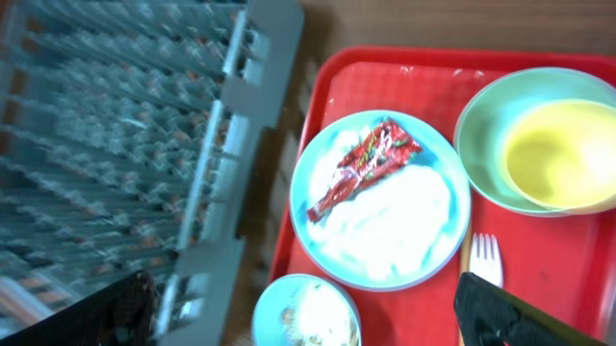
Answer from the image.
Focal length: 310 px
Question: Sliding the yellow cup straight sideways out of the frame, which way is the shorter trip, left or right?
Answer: Right

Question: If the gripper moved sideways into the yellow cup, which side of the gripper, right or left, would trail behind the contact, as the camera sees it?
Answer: Left

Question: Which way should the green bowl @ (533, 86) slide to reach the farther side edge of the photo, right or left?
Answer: Left

